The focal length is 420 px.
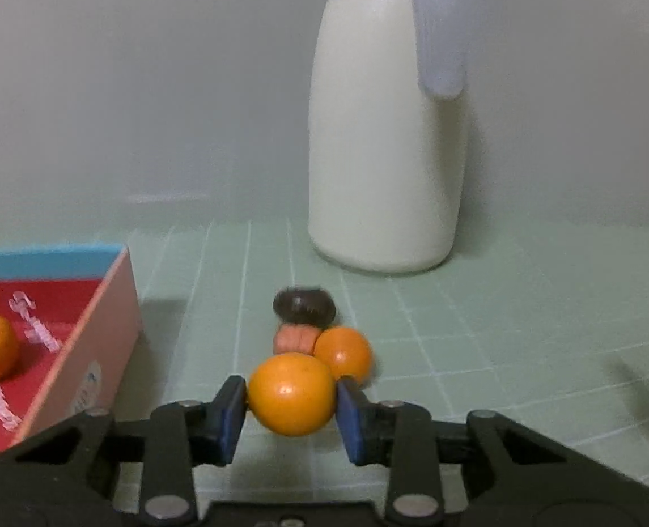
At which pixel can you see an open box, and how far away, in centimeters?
(77,355), 14.8 centimeters

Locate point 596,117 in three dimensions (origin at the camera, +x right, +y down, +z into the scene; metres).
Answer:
(0.354, -0.192, 0.443)

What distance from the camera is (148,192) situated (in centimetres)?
43.8

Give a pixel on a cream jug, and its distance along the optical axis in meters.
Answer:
(383, 128), 0.277 meters

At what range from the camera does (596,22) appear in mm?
388

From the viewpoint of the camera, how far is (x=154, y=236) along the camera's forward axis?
0.393 meters

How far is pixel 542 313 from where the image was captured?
11.26 inches

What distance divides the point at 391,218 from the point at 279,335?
131mm

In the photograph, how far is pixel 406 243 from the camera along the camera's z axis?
317 mm

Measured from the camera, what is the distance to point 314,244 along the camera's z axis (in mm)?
356

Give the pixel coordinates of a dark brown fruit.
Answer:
(304, 305)

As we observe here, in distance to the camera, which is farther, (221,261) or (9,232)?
(9,232)

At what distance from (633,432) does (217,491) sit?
0.223 m

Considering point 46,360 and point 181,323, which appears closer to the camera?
point 46,360

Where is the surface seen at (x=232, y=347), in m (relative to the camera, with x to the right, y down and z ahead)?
(-0.055, 0.050, 0.244)

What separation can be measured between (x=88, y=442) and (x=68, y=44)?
1.495ft

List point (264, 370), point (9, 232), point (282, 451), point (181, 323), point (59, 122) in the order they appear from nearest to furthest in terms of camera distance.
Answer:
point (264, 370)
point (282, 451)
point (181, 323)
point (59, 122)
point (9, 232)

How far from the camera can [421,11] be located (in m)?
0.209

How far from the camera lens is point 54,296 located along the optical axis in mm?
234

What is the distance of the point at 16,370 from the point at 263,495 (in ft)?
0.553
